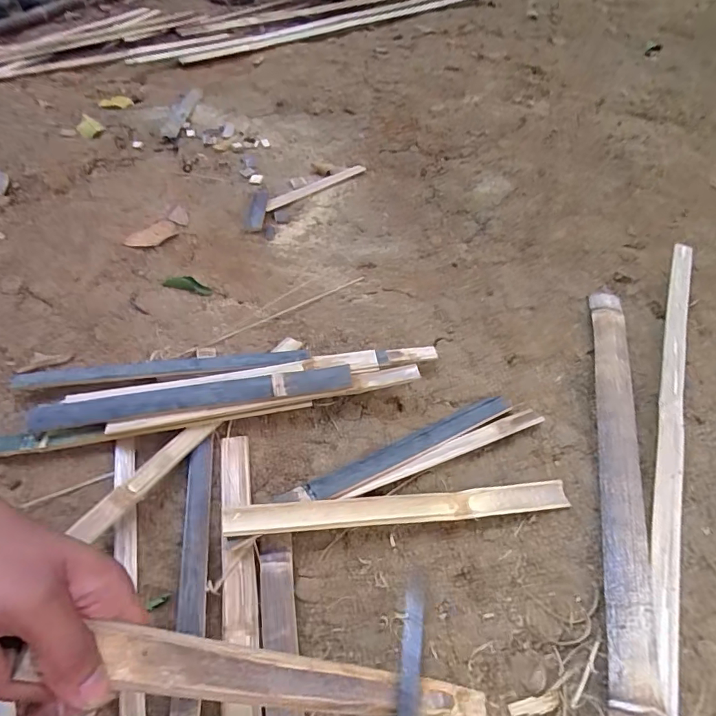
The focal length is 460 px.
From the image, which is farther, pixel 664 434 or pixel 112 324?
pixel 112 324

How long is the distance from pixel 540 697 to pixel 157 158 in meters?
1.24

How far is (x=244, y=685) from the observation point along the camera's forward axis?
0.27m

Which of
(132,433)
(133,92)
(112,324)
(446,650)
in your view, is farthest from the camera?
(133,92)

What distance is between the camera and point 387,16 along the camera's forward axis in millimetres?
1964

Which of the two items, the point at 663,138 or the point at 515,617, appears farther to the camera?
the point at 663,138

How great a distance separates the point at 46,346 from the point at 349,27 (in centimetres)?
187.3

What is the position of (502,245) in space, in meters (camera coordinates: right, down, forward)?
(0.278, -0.217, 0.874)

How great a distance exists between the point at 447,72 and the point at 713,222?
1002mm

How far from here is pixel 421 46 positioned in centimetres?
174.6

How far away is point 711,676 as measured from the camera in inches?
17.60

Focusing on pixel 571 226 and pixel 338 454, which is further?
pixel 571 226

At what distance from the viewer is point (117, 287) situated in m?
0.79

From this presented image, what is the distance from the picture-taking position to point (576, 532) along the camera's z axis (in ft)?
1.74

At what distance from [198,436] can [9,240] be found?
66.7 centimetres

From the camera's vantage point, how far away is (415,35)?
6.119 ft

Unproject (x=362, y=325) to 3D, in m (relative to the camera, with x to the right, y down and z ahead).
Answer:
(0.007, -0.053, 0.744)

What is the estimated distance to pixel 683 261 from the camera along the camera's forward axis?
795 millimetres

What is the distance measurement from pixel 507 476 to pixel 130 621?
452mm

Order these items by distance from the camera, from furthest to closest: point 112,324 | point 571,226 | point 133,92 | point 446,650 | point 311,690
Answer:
point 133,92 > point 571,226 > point 112,324 > point 446,650 > point 311,690

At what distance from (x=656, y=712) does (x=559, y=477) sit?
23.5 cm

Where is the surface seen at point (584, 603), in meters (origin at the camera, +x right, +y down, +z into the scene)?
(0.241, 0.260, 0.483)

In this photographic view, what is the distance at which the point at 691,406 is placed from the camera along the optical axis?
2.163 feet
